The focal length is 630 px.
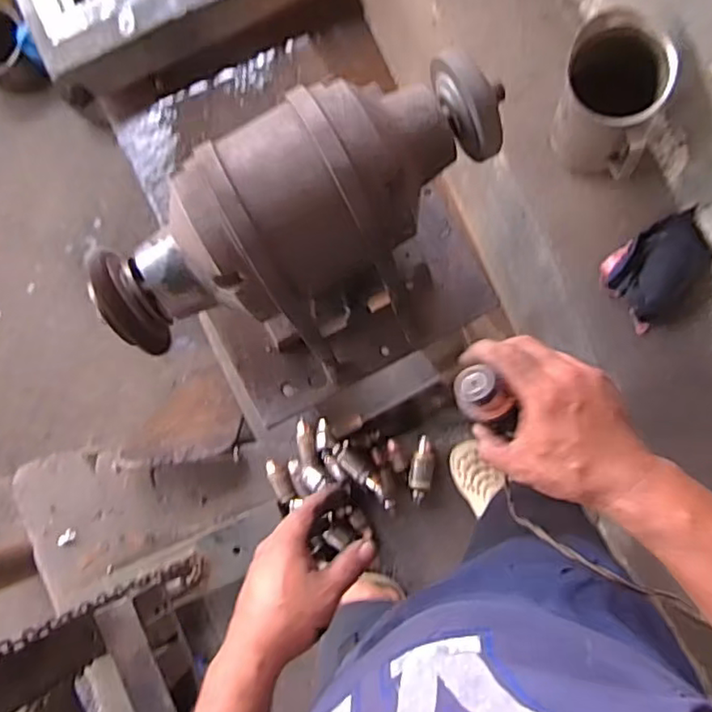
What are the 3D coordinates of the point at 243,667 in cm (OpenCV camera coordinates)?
(-8.6, 23.9, 46.9)

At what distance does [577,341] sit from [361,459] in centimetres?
60.7

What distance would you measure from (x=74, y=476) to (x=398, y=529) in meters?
0.804

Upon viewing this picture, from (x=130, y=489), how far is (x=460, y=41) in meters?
1.204

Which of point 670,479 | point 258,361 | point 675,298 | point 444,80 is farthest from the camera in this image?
point 675,298

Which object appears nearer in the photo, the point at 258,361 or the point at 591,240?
the point at 258,361

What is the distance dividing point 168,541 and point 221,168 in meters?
1.191

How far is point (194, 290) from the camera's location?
1.886 feet

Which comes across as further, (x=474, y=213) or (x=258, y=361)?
(x=474, y=213)

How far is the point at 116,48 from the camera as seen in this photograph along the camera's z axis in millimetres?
1574

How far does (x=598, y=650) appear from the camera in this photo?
410 millimetres

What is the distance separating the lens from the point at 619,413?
0.466 meters

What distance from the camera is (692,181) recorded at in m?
0.895

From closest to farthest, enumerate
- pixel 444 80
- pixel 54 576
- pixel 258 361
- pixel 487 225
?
1. pixel 444 80
2. pixel 258 361
3. pixel 487 225
4. pixel 54 576

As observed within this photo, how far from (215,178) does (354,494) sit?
3.358 feet

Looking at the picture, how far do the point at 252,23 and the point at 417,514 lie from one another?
1252 millimetres

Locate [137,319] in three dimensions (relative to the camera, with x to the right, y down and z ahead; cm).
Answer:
(-20.1, -3.2, 58.6)

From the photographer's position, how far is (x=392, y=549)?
4.739ft

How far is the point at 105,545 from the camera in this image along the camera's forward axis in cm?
151.3

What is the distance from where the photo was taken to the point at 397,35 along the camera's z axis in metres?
1.393

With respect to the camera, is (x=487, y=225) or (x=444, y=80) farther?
(x=487, y=225)

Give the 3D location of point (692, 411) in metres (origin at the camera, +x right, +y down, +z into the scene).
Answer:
(0.510, 0.085, 0.946)

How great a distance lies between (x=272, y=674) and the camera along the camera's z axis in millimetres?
473
